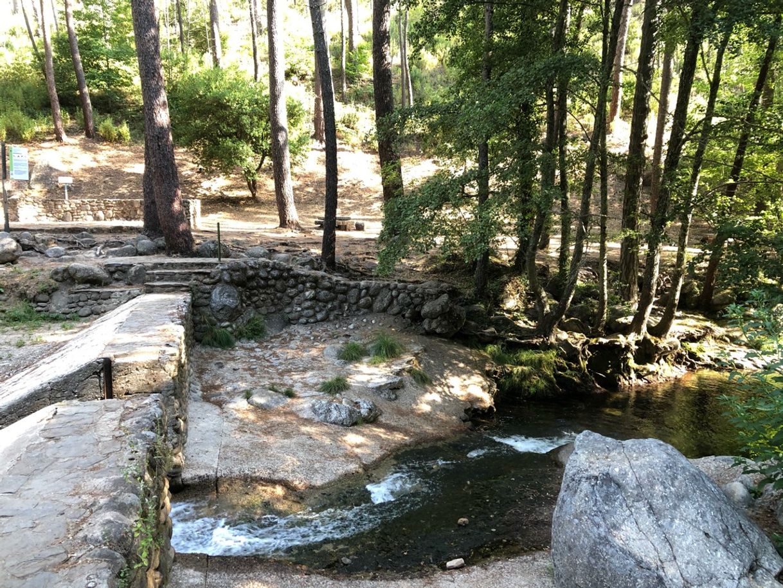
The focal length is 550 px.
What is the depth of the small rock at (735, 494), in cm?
489.8
